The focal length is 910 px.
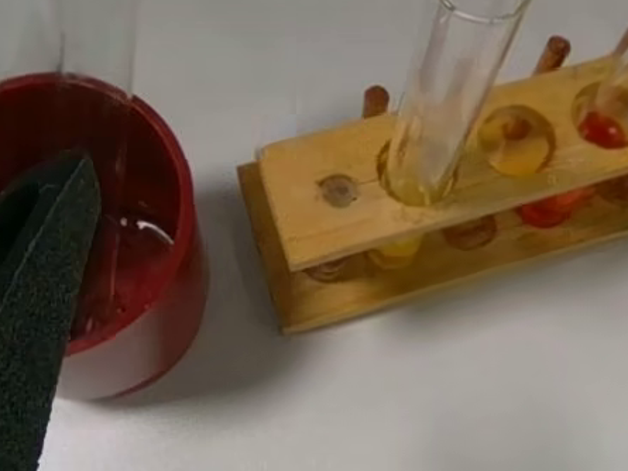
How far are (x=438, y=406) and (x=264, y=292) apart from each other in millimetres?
74

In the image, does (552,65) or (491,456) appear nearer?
(552,65)

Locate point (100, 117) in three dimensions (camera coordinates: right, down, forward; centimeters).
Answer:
(-6.2, -3.5, 27.1)

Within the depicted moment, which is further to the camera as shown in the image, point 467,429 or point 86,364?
point 467,429

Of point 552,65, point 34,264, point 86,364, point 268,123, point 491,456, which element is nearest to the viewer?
point 34,264

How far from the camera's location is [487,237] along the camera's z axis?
1.076 feet

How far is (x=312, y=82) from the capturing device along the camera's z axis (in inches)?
14.46

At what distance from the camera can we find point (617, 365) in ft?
1.06

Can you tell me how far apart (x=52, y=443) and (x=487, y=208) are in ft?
0.55

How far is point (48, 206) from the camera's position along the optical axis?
10.9 centimetres

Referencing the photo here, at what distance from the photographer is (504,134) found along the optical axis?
0.869ft

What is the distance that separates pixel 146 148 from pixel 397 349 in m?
0.12

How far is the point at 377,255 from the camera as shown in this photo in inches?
12.60

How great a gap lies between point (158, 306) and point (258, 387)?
0.08 m

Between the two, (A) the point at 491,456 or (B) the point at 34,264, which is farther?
(A) the point at 491,456

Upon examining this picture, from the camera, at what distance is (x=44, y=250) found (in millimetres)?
106

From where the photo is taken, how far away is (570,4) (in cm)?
38.1

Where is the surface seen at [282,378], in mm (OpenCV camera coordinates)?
(-10, 50, 323)

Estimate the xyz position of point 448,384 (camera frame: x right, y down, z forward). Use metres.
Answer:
(0.048, 0.053, 0.321)

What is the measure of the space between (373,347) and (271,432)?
46 mm

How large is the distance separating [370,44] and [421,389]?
0.14m

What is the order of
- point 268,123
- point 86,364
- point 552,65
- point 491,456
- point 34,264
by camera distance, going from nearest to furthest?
point 34,264 < point 86,364 < point 552,65 < point 491,456 < point 268,123

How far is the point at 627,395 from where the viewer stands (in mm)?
319
